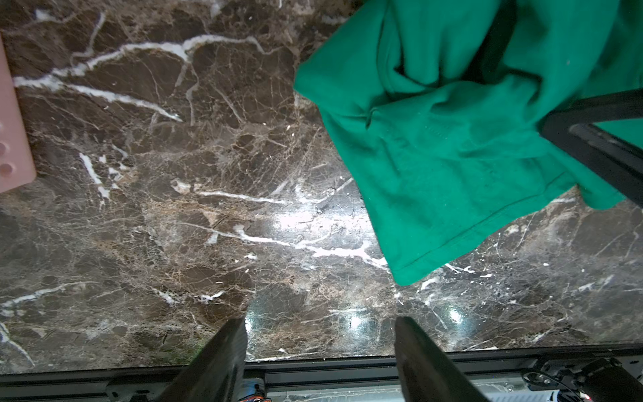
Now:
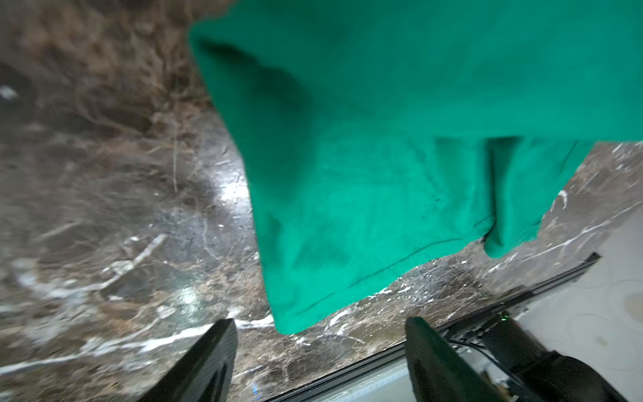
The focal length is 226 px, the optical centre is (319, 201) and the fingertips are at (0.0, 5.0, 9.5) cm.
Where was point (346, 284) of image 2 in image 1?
[437, 244]
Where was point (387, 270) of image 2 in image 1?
[470, 231]
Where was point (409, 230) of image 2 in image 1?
[477, 197]
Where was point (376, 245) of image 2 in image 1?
[452, 212]
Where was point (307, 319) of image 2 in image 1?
[414, 272]
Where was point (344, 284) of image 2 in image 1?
[435, 244]
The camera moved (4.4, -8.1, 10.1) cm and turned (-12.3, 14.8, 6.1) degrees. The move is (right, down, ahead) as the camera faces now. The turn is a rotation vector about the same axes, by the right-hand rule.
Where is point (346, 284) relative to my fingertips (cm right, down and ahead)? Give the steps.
Match in image 1: (437, 244)
Lens distortion: small
With the camera's turn undone = (437, 244) rotated by (12.3, -14.8, -6.1) degrees = (370, 185)
Disparity in y = 185 − 284 = -99 px
Pixels from centre = 185 − 201 = -16 px
Depth = (focal length × move down − pixels from centre × move ahead) ÷ disparity = (226 × (-8.1) − (-16) × 10.1) ÷ (-99) = (-1830.6 − (-161.6)) ÷ (-99) = -1669 ÷ (-99) = 16.9 cm
Right of the camera ≈ 2.0 cm
Down from the camera ≈ 5.8 cm
Offset = (right, down, depth) − fingertips = (2.0, 5.8, 16.9) − (0.0, 5.0, 9.5) = (2.0, 0.8, 7.4) cm
Is that point where the fingertips would close? no
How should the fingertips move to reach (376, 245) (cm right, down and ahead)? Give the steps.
Match in image 1: (452, 212)
Lens distortion: small
With the camera's turn undone = (452, 212) rotated by (12.3, -14.8, -6.1) degrees = (382, 154)
Disparity in y = 154 − 245 = -91 px
Pixels from centre = 154 − 201 = -47 px
Depth = (focal length × move down − pixels from centre × move ahead) ÷ disparity = (226 × (-8.1) − (-47) × 10.1) ÷ (-91) = (-1830.6 − (-474.7)) ÷ (-91) = -1355.9 ÷ (-91) = 14.9 cm
Right of the camera ≈ 3.8 cm
Down from the camera ≈ 2.7 cm
Offset = (right, down, depth) − fingertips = (3.8, 2.7, 14.9) − (0.0, 5.0, 9.5) = (3.8, -2.3, 5.4) cm
Is that point where the fingertips would close? no
